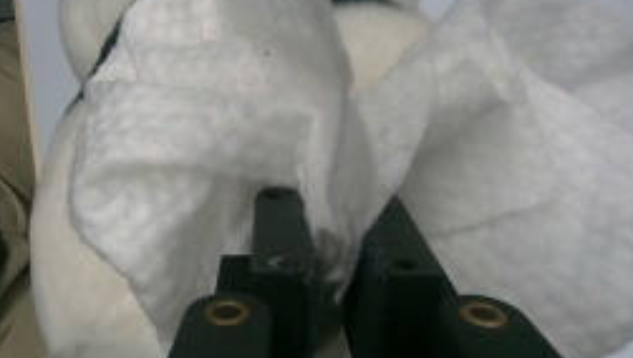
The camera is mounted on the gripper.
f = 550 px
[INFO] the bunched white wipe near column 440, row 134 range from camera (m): 0.11
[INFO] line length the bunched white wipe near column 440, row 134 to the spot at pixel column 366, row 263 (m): 0.04
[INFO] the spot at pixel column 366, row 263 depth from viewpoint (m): 0.09
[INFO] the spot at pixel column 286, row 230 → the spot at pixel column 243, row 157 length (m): 0.02
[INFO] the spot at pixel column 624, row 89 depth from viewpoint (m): 0.12
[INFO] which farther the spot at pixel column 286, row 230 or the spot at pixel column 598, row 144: spot at pixel column 598, row 144
